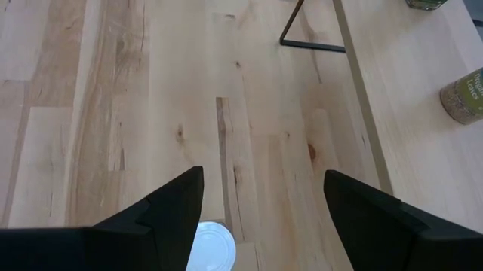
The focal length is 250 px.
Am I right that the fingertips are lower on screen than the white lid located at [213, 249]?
no
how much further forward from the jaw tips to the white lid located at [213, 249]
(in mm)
48 mm
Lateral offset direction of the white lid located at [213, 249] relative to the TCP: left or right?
left
